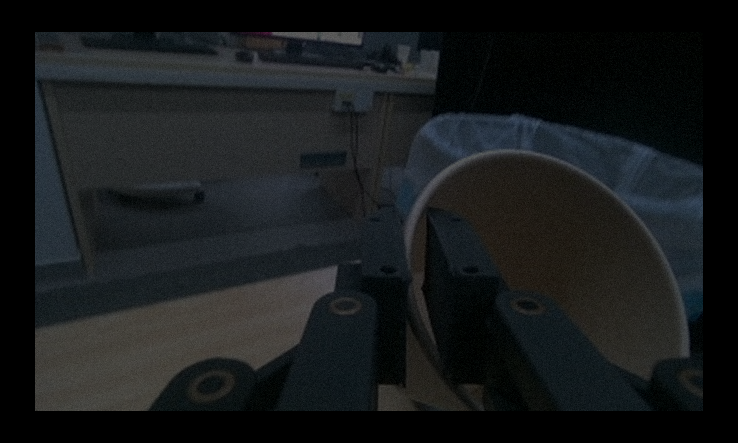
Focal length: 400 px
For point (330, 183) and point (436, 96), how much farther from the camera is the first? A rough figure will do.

77 cm farther.

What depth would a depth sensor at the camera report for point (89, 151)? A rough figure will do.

Somewhere near 129 cm.

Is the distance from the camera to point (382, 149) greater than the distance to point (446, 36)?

yes

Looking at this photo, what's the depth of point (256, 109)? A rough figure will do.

About 147 cm from the camera.

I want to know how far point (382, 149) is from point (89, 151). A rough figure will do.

Somewhere around 110 cm.

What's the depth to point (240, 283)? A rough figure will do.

Approximately 150 cm.

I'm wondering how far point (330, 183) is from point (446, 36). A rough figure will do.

Around 110 cm.

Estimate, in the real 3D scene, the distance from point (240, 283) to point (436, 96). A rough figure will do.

Around 103 cm.

